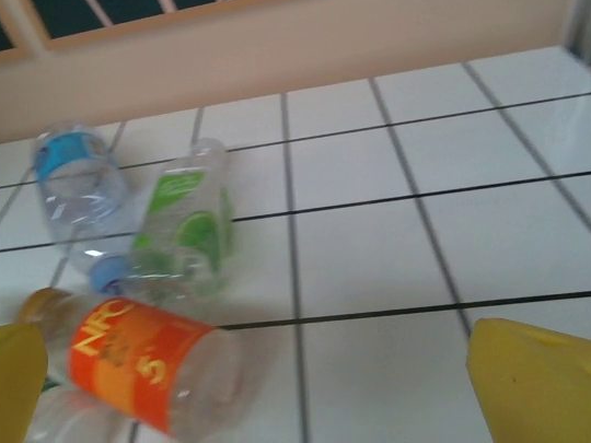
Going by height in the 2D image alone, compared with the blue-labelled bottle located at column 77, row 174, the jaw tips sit lower.
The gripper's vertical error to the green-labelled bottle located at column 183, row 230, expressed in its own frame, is 83 mm down.
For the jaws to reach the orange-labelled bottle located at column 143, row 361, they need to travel 53 mm to the left, 102 mm down and 85 mm forward.
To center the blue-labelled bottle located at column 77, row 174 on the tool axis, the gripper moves 143 mm to the left and 79 mm down.
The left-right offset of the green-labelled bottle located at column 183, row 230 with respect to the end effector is 44 mm to the left.
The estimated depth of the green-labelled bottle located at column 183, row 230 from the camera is 288 mm.
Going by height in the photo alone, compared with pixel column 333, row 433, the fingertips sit higher.
